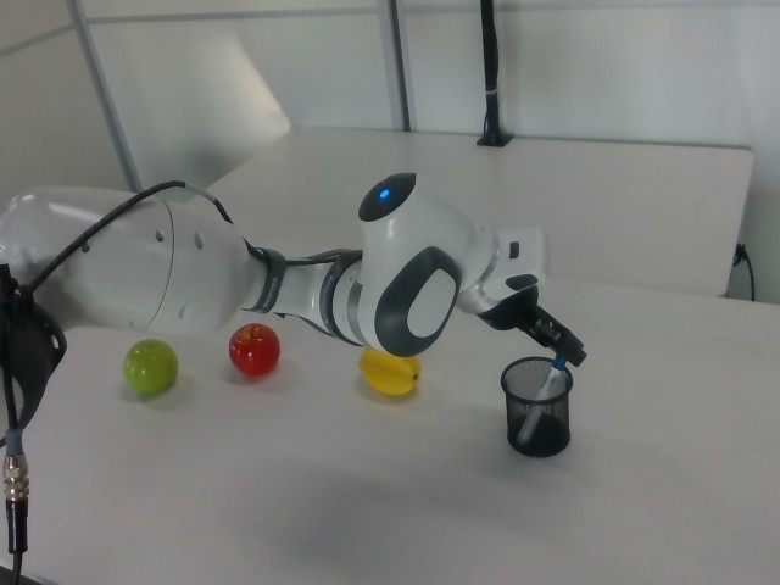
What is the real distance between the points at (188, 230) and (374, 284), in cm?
20.7
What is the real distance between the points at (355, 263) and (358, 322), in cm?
7.1
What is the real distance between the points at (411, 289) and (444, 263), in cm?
4.7
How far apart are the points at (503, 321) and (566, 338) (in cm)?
7.4
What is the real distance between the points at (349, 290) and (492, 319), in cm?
18.5
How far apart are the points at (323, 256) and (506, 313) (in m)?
0.213
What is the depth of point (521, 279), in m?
0.774
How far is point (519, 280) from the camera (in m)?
0.777
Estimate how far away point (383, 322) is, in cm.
70.9
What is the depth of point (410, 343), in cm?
72.2
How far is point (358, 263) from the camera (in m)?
0.767
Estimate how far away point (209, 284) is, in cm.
57.5
